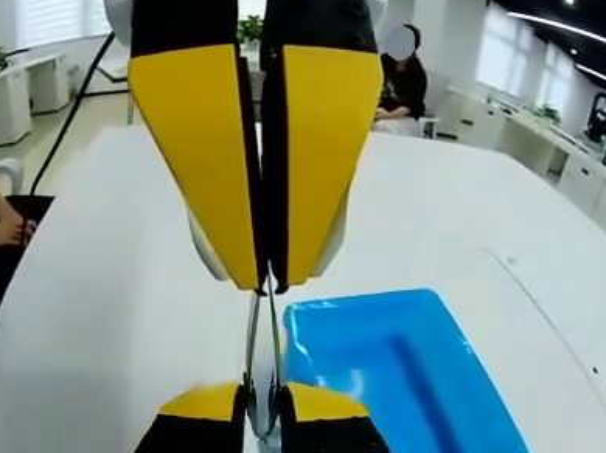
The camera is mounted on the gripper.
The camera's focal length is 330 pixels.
Estimate how far the spot at pixel <550, 214> lies from the spot at pixel <445, 323> in the physical scene.
60.3 cm
Find the depth of the spot at pixel <550, 214>.
59.0 cm
From where the camera is, is the spot at pixel <123, 165> the more distant one compared to the spot at pixel <490, 124>?
nope
Length of the straight line joining the spot at pixel <515, 287> and the spot at pixel <123, 165>?
56.9 cm
